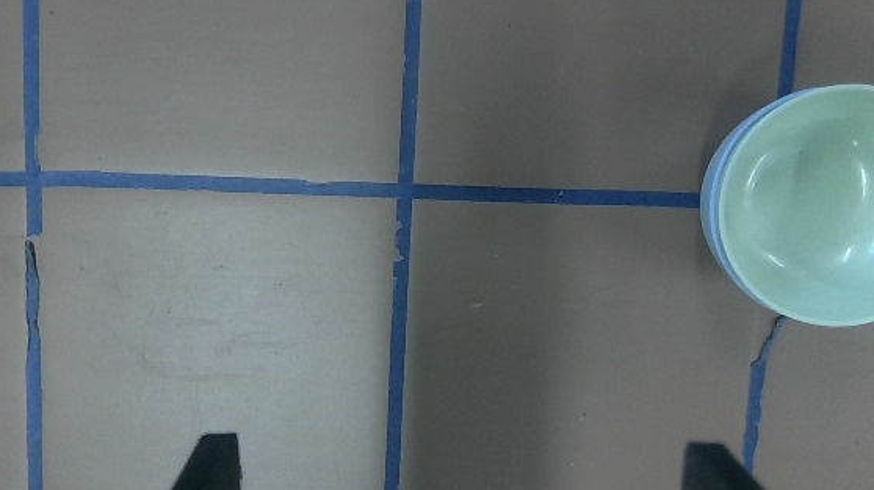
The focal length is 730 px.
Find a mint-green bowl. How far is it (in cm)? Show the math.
Location: (788, 182)
Endpoints: (787, 97), (787, 315)
Size in pixels = 315 − 97 = 218 px
True size ≈ 12.7 cm
Depth = focal length × true size ÷ size in pixels = 730 × 12.7 ÷ 218 = 42.5 cm
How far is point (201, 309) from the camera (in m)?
0.482
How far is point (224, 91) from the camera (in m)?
0.466
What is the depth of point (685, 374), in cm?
48.5
